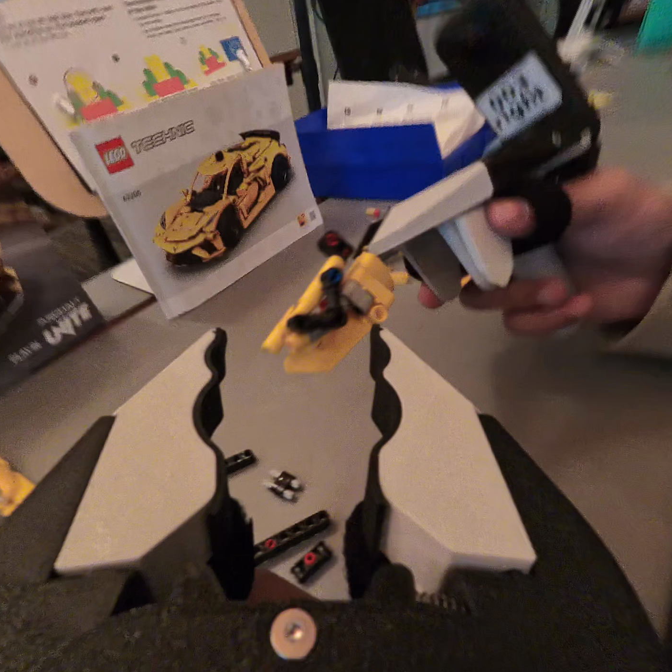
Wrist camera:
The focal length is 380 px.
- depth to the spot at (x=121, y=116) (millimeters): 346
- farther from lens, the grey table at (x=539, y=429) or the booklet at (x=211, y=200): booklet
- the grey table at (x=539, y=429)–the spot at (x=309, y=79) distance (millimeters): 783
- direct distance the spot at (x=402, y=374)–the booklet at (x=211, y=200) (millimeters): 394
